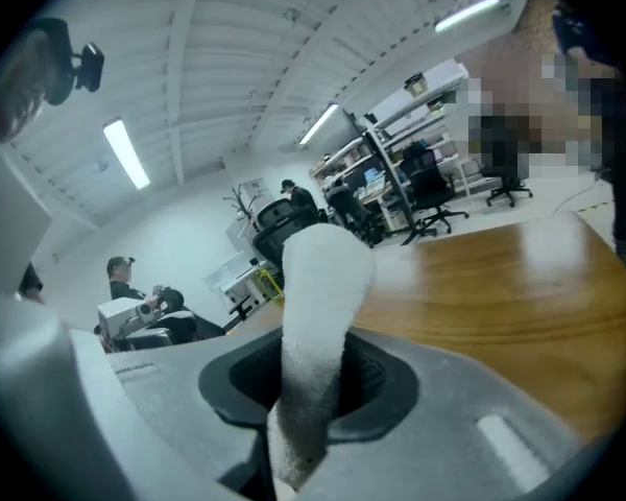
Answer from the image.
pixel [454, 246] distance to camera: 0.325 meters
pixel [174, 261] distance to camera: 2.073 meters
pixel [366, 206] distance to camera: 2.613 meters
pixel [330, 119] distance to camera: 3.038 meters
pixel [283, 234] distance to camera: 1.129 meters
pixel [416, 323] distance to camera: 0.232 meters
